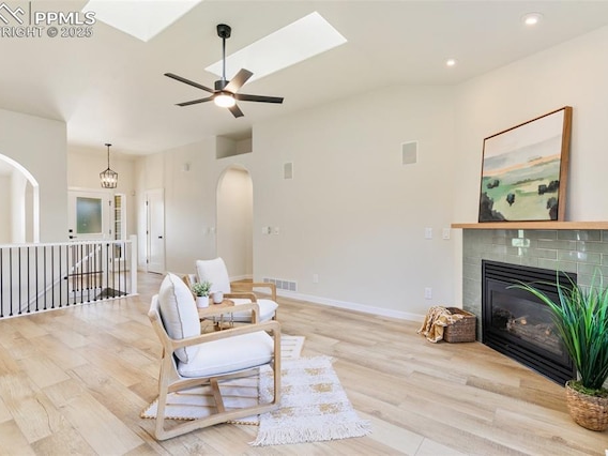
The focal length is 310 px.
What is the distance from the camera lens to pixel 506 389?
2.38 m

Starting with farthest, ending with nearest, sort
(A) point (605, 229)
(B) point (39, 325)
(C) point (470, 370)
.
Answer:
1. (B) point (39, 325)
2. (C) point (470, 370)
3. (A) point (605, 229)

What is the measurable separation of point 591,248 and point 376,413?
6.64 feet

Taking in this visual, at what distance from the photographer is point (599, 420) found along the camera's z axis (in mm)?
1892

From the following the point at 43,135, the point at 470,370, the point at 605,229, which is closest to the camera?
the point at 605,229

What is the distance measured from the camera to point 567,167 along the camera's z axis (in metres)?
2.57

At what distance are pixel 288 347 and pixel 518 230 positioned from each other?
2.53 metres

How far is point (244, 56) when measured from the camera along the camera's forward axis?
11.9ft

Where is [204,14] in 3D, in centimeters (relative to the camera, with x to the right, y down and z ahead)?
(-86, -185, 266)

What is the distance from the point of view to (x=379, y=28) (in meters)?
2.79

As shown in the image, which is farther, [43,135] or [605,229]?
[43,135]

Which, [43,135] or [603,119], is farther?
[43,135]

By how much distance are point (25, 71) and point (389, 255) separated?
4958 millimetres

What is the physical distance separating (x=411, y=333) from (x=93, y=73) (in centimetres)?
484

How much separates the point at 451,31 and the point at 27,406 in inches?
175

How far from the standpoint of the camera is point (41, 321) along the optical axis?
12.9ft

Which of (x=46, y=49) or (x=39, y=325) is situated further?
(x=39, y=325)

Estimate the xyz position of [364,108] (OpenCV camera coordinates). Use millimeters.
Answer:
(857, -1693, 4352)

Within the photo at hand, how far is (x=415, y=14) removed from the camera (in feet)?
8.38

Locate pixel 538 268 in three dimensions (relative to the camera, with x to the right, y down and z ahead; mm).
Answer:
(2086, 357, 2723)

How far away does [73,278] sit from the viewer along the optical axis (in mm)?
6475

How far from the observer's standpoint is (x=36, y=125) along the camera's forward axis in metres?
5.05

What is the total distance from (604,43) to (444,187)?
1.79 m
